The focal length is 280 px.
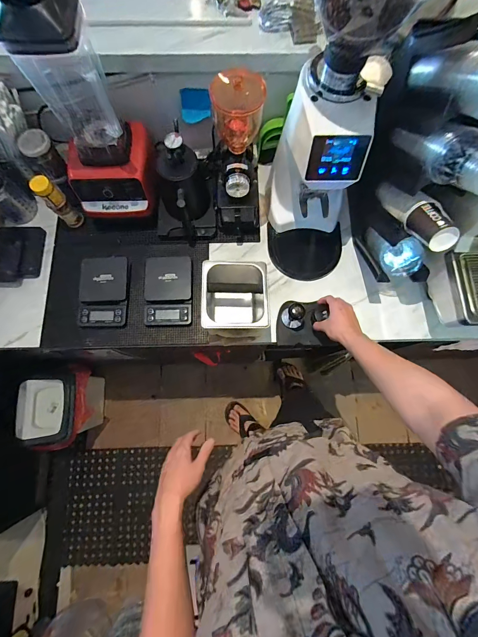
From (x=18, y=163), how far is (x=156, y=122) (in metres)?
0.363

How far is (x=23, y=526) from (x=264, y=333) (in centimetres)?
140.0

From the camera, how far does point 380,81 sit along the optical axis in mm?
493

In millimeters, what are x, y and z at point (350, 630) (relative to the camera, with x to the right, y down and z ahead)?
(77, 217, 198)

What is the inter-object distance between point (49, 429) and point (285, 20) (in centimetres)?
140.3

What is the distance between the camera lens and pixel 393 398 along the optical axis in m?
0.458

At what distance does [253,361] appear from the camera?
4.646 feet

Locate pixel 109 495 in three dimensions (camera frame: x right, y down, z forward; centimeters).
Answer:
(-61.2, 83.7, 134.6)

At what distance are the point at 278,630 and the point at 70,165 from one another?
0.877 m

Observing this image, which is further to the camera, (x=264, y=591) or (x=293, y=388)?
(x=293, y=388)

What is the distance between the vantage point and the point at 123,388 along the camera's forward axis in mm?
1449

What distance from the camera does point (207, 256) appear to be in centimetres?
82.1

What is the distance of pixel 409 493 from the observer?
11.09 inches

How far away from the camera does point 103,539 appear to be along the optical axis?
4.219 feet

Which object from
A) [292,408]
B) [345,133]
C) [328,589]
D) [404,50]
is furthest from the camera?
[292,408]

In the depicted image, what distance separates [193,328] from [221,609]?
1.848 feet

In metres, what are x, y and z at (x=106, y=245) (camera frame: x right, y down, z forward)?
(-0.376, -0.206, 0.803)

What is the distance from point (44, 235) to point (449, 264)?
104.4cm

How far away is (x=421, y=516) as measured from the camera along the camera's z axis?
23.8 cm

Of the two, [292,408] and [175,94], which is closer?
[175,94]

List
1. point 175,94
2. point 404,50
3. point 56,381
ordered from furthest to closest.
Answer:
point 56,381, point 175,94, point 404,50

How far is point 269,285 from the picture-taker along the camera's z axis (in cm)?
80.7

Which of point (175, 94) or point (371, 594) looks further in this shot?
point (175, 94)
